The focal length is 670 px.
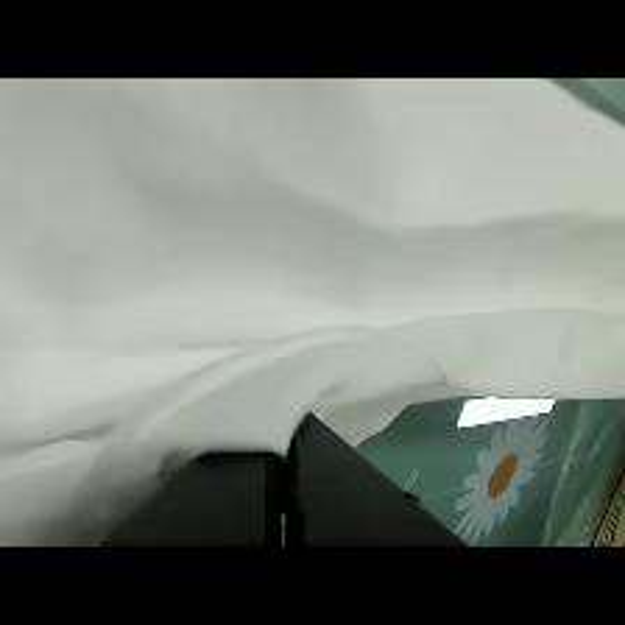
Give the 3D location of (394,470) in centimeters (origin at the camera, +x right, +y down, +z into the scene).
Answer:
(6.6, 9.3, 42.7)

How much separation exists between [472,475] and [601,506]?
1.121ft

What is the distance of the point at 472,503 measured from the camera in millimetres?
529

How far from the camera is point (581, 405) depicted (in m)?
0.60

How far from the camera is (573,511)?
70.4 cm

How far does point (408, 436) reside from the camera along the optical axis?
1.388ft

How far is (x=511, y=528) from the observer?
609 mm

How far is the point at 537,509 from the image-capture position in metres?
0.63

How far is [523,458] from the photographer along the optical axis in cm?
56.0

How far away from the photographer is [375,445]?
0.40 m

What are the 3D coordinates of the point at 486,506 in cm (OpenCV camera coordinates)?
(16.1, 15.0, 55.0)

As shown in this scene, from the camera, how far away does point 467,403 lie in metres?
0.46

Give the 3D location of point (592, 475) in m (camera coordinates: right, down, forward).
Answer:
(0.315, 0.159, 0.699)
